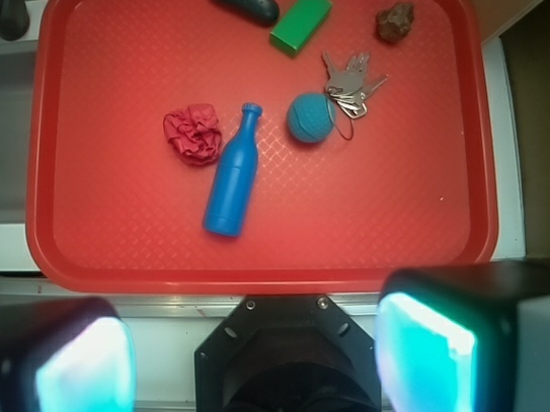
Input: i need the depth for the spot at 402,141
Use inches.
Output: 12
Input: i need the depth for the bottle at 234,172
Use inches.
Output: 11
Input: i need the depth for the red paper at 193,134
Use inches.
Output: 10
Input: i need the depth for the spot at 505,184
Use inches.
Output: 13
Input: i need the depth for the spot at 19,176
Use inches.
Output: 12
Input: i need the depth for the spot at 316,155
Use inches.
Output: 12
